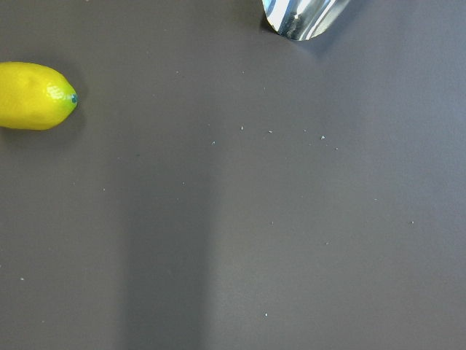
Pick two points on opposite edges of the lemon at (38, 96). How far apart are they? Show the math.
Actual size ~ 5.9 cm
Edges: (38, 64), (38, 129)
Size in the image = 129 - 64 = 65 px
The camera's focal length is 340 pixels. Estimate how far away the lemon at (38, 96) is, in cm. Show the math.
Distance = focal length * actual size / size in the image = 340 * 5.9 / 65 = 30.9 cm
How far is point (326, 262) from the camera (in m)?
0.342
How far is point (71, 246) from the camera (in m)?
0.357
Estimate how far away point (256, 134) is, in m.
0.342
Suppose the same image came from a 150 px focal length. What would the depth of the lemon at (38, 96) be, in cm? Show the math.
Distance = focal length * actual size / size in the image = 150 * 5.9 / 65 = 13.6 cm
